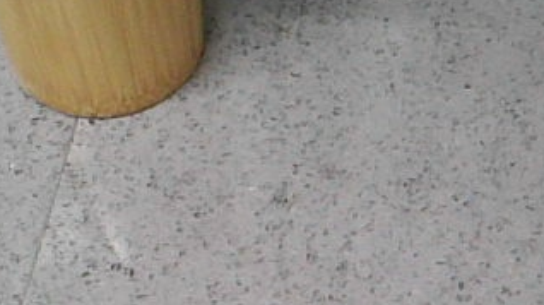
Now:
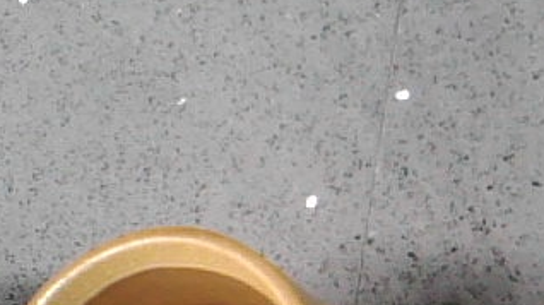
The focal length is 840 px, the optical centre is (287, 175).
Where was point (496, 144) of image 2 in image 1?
out of view
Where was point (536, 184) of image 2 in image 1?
out of view
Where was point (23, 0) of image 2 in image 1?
out of view
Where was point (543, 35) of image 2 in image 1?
out of view
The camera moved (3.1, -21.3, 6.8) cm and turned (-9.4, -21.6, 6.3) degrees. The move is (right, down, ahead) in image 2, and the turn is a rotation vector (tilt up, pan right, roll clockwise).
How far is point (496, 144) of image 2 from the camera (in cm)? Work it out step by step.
Same point in image 1: out of view, so can't triangulate
Estimated depth ≈ 30.8 cm
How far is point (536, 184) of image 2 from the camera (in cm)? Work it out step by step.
Same point in image 1: out of view, so can't triangulate
Estimated depth ≈ 29.7 cm
